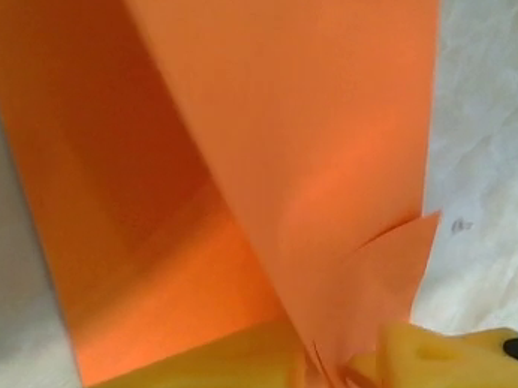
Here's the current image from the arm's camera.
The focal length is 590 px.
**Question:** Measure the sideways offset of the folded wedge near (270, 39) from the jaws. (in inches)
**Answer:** Left: 0.5 in.

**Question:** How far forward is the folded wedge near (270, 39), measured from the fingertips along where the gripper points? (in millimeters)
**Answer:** Around 32 mm.

